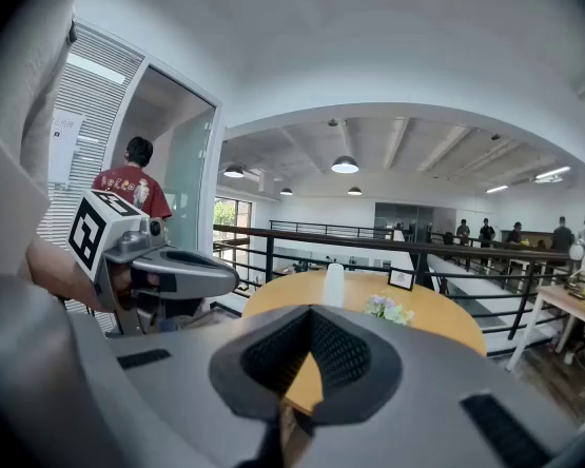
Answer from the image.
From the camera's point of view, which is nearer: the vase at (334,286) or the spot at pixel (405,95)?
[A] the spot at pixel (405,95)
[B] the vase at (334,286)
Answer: [B]
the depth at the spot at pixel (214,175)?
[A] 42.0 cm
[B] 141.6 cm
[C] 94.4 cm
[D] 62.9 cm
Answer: [B]
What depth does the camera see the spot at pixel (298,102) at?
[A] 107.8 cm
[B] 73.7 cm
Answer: [A]
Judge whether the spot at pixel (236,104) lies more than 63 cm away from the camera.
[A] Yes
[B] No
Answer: [A]
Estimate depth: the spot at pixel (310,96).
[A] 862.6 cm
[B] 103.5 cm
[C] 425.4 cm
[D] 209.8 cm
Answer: [B]
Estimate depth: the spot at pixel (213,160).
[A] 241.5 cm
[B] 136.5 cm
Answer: [B]
